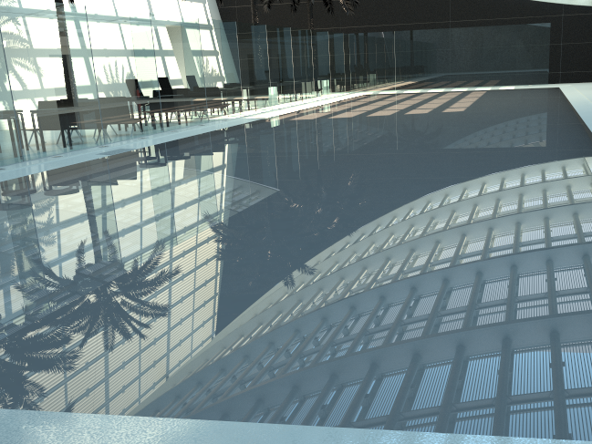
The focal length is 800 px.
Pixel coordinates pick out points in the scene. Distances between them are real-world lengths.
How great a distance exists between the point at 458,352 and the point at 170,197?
20.7ft

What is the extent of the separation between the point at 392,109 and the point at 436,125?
675cm

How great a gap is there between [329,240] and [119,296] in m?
2.07

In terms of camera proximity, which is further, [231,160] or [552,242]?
[231,160]

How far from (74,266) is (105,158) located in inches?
342

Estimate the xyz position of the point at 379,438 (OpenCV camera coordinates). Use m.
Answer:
(0.33, 0.86, 3.07)

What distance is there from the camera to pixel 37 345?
4549mm

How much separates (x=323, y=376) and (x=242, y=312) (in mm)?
1253

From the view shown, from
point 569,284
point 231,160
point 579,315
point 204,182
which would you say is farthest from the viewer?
point 231,160

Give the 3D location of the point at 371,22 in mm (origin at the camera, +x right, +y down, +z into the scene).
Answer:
(3698, -9488, 40070)

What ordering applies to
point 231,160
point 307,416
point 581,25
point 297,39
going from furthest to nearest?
1. point 581,25
2. point 297,39
3. point 231,160
4. point 307,416

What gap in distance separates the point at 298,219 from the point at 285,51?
2222 cm

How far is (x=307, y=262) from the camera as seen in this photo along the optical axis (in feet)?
20.1

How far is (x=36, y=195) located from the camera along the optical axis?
10.6 metres

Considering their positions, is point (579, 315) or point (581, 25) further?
point (581, 25)

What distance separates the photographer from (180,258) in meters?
6.51

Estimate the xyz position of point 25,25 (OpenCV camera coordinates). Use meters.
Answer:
(-4.63, -3.31, 14.72)

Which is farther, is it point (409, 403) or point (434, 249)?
point (434, 249)

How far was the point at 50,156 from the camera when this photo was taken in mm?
15239

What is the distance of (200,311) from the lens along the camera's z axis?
197 inches

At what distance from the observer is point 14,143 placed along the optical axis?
46.6ft

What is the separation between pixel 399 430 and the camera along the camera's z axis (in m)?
3.13

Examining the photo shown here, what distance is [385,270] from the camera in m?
5.73
